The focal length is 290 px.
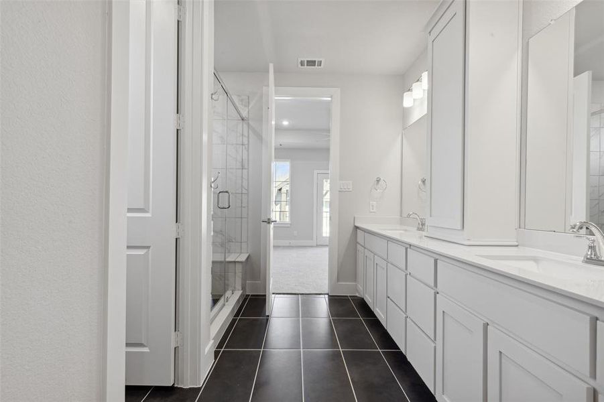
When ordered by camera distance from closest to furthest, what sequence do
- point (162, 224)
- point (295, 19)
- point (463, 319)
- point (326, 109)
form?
1. point (463, 319)
2. point (162, 224)
3. point (295, 19)
4. point (326, 109)

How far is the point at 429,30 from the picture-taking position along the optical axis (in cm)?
213

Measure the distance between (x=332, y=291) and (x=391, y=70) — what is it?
2.62m

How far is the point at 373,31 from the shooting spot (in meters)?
2.55

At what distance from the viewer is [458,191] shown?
169cm

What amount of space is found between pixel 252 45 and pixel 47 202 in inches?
107

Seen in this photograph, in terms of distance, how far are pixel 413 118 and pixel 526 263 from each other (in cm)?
208

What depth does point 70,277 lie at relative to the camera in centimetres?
61

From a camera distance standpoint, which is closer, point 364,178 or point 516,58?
point 516,58

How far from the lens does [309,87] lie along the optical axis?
3363mm

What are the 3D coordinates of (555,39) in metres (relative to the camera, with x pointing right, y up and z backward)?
(1.24, 0.79, -1.42)

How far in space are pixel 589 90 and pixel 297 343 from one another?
219 cm

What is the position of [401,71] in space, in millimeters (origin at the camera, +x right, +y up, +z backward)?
(1131, 1479, -3293)

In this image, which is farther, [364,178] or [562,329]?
[364,178]

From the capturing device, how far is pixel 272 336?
227 centimetres

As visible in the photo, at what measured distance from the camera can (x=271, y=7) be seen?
2.29m

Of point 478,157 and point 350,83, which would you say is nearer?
point 478,157

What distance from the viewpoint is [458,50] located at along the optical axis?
1708mm

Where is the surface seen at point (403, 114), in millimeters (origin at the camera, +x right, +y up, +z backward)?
(1178, 1003, -3361)

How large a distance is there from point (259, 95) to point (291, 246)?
194 inches

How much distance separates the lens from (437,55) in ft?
6.59

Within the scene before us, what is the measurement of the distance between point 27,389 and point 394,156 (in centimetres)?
338

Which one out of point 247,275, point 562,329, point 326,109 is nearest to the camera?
point 562,329
